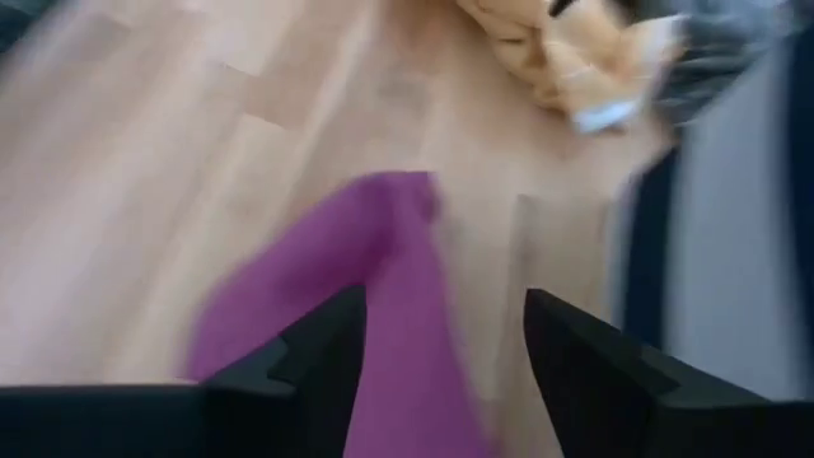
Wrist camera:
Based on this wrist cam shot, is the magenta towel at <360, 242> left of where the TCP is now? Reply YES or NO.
YES
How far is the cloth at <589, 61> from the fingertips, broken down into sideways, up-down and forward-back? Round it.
The move is 14 cm to the right, 7 cm up and 27 cm forward.
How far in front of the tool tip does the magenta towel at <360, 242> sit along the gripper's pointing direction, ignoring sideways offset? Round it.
Estimated 15 cm.
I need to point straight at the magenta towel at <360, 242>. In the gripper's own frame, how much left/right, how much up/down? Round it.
To line the gripper up with the magenta towel at <360, 242> in its own frame, it should move 4 cm to the left and 5 cm down.
